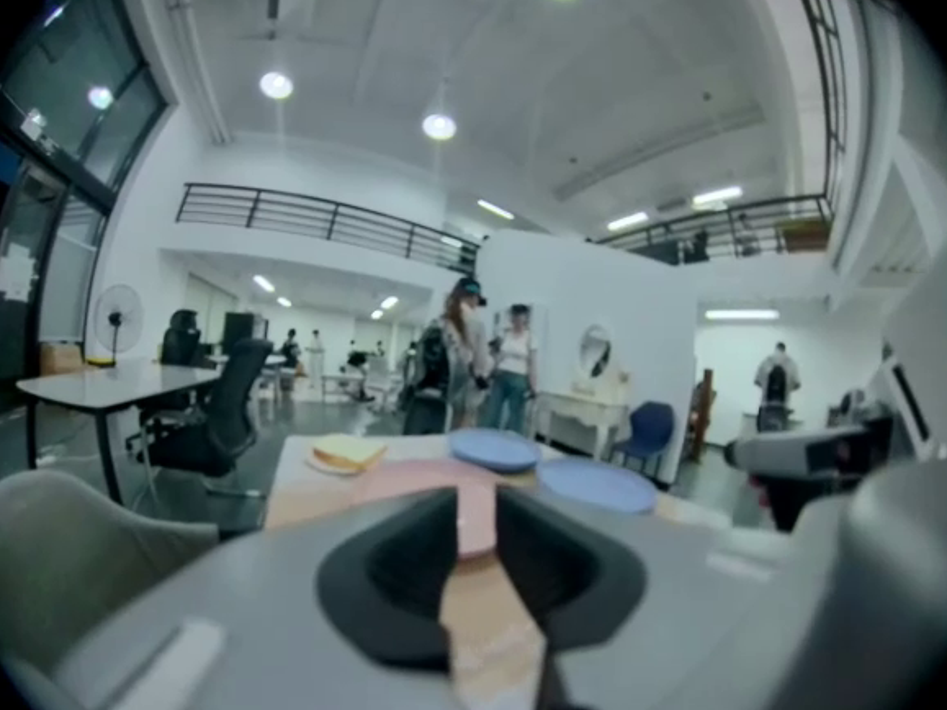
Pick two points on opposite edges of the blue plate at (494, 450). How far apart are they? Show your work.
Physical size ≈ 23.2 cm
Opposite edges: (451, 445), (540, 457)
Size in the image = √((540 − 451)² + (457 − 445)²) = 90 px
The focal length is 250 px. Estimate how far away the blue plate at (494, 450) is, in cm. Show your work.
Depth = focal length × physical size ÷ size in the image = 250 × 23.2 ÷ 90 = 64.4 cm
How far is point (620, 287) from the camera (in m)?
2.450
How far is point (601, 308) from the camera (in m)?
2.647
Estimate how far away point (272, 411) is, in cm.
283.3
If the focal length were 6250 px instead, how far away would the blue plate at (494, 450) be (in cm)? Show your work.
Depth = focal length × physical size ÷ size in the image = 6250 × 23.2 ÷ 90 = 1611.1 cm
